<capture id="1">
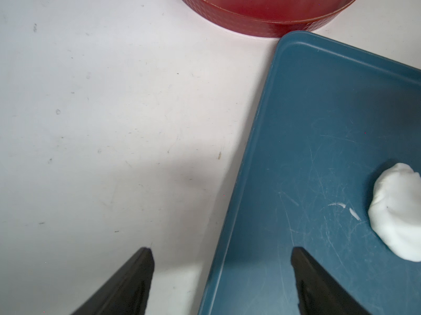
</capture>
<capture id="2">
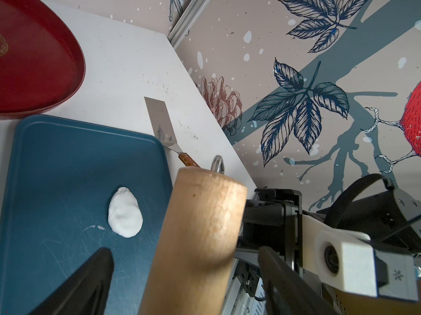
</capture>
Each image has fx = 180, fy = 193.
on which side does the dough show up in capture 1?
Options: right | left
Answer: right
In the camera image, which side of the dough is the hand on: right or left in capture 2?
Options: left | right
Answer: right
